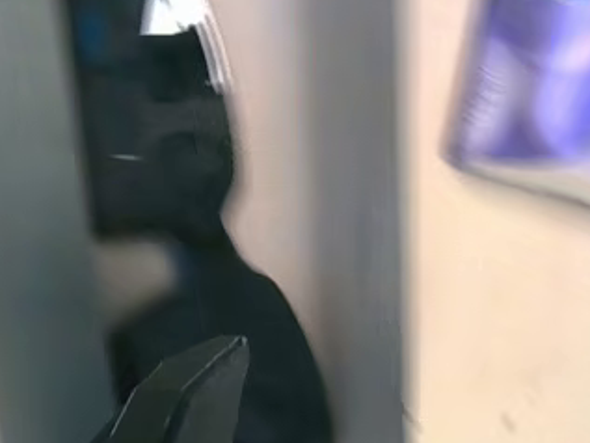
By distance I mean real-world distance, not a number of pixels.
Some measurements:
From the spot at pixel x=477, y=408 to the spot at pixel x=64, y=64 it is 7.7 inches.
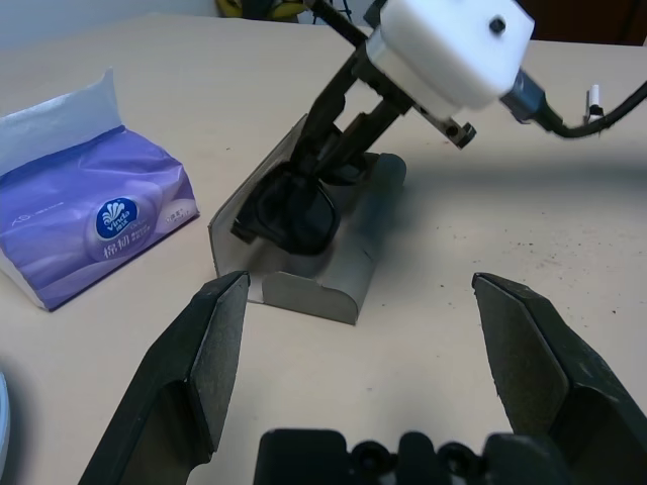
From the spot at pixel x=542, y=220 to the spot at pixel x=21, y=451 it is 12.6 inches.
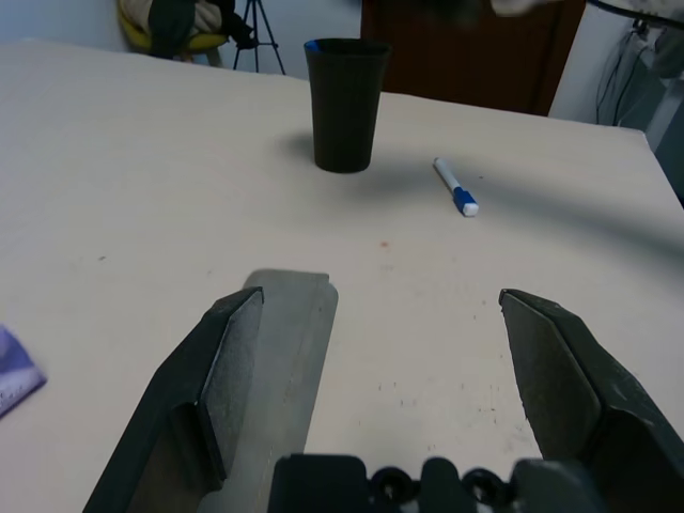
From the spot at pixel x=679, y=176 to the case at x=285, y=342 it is 63.7 inches.
